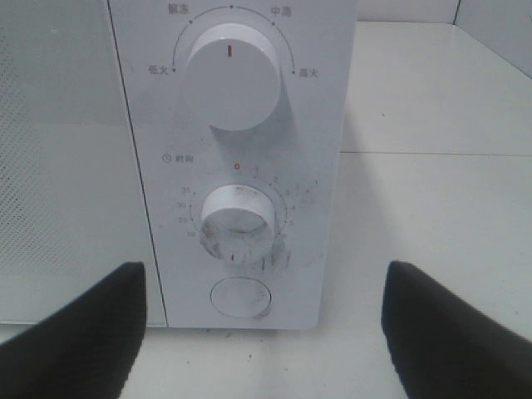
**Determine where the round button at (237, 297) lies with respect to the gripper's fingertips, reporting x, y, z in mm with camera axes x forward, y right, z down.**
(123, -17, 35)

**from the fingertips to the dial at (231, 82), what's the x, y, z offset in mm? axes are x forward, y right, z down.**
(33, -13, -68)

